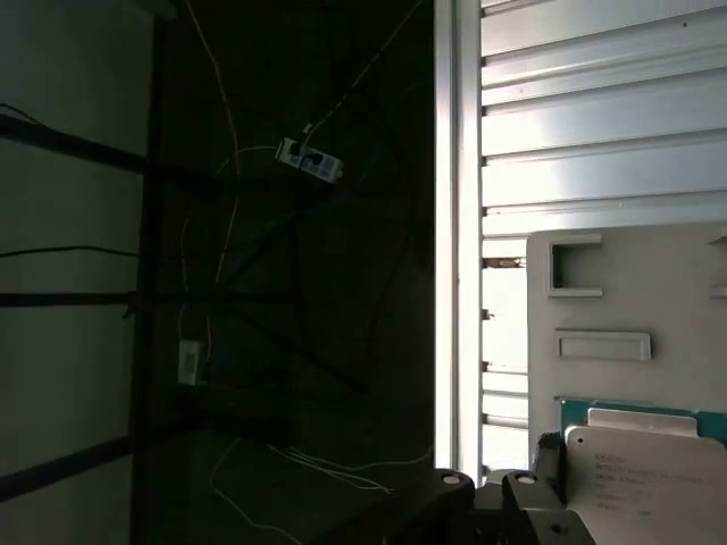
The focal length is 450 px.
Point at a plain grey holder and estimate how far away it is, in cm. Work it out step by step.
Location: (574, 345)
Opposite edges: (603, 360), (604, 332)
Span in pixels = √((604 - 603)² + (360 - 332)²) = 28 px
Physical span ≈ 1.9 cm
Distance from the camera = focal length × physical span / span in pixels = 450 × 1.9 / 28 = 30.5 cm
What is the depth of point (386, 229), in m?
1.167
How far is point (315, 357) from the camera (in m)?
1.235
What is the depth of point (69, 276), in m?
1.309
